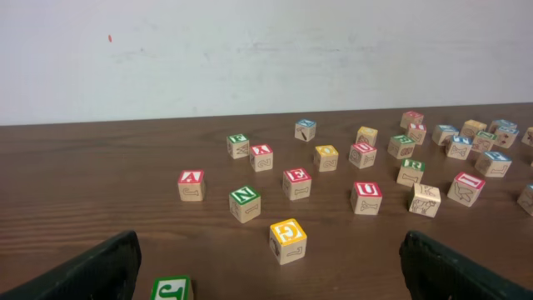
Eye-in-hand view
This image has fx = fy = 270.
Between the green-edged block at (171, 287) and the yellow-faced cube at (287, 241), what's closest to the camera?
green-edged block
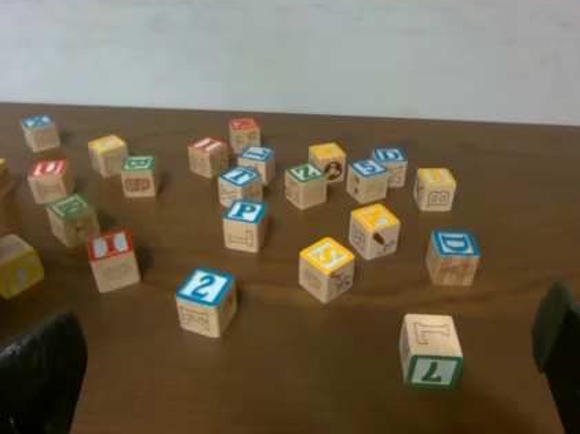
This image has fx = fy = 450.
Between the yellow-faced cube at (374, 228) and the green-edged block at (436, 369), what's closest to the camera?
green-edged block
